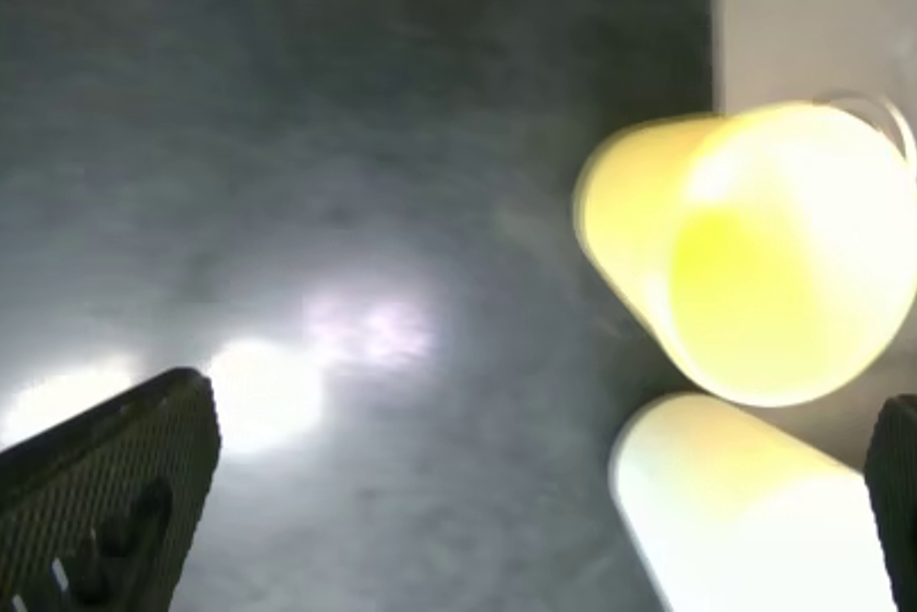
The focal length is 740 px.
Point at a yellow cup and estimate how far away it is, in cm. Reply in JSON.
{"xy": [740, 278], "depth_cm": 22.8}
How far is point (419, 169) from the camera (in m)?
0.242
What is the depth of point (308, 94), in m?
0.228
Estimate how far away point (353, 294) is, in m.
0.239
